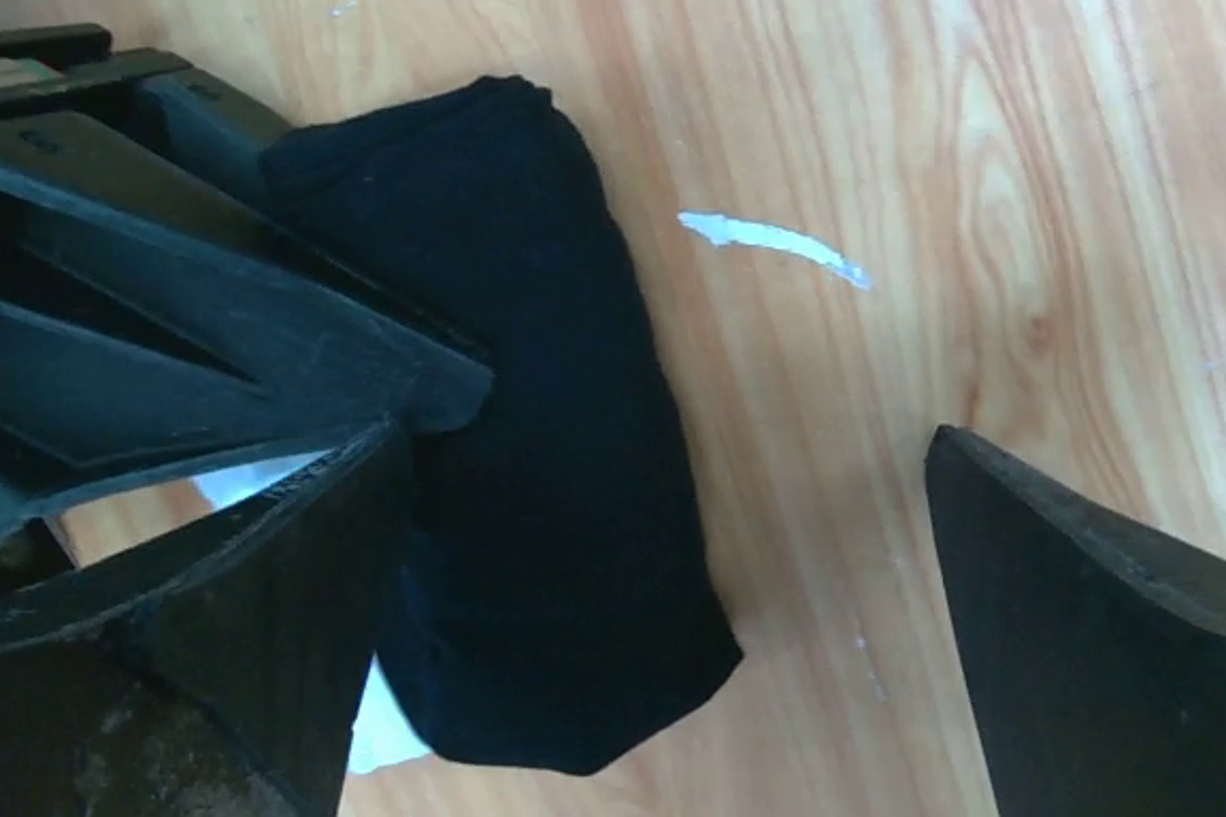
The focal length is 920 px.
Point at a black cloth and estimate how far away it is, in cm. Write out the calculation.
Pixel: (558, 645)
Endpoints: (417, 103), (590, 771)
Span in pixels = √((590 - 417)² + (771 - 103)²) = 690 px
Physical span ≈ 11.6 cm
Depth = focal length · physical span / span in pixels = 920 · 11.6 / 690 = 15.5 cm
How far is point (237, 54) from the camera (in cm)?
18.6
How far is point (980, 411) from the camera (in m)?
0.149
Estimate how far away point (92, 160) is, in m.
0.131
